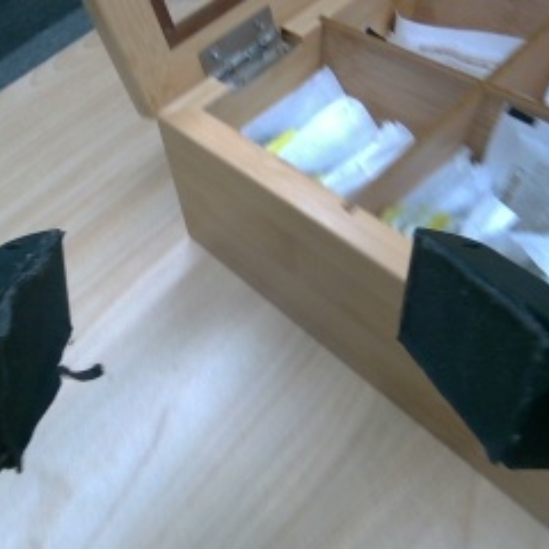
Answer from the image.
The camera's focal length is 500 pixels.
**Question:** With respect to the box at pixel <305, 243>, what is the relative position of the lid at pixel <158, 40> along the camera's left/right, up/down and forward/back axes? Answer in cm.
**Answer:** 4.8 cm left / 7.3 cm up / 1.6 cm forward

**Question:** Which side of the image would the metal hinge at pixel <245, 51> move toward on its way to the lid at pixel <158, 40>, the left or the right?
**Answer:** left

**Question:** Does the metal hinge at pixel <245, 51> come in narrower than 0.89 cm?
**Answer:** no

